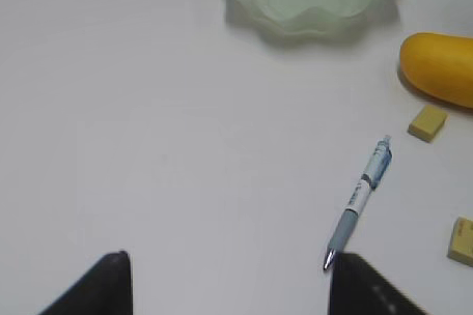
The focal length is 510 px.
To bring the eraser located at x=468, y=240 and the gripper together by moving only the gripper, which way should it go in the camera view: left or right?

right

If a curtain were drawn across the photo starting from the right edge, would the eraser be hidden before the centre is?

yes

